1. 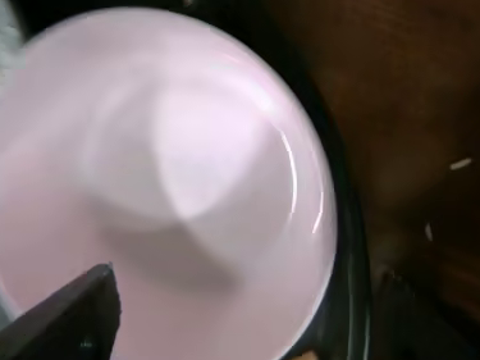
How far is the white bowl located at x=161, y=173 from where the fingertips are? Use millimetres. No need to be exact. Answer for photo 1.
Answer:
~90mm
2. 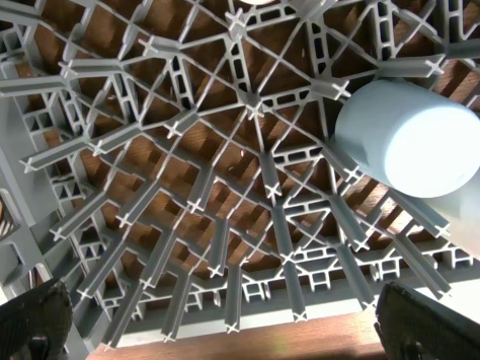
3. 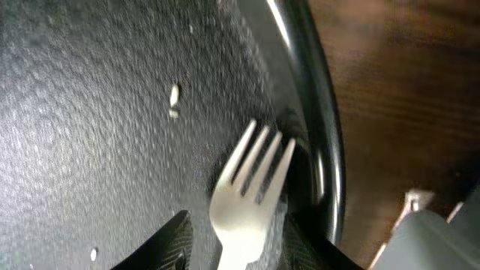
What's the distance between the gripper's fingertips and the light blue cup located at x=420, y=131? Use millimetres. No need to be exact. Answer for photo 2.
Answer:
~151mm
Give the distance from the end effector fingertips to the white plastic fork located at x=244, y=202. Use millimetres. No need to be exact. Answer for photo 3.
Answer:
~10mm
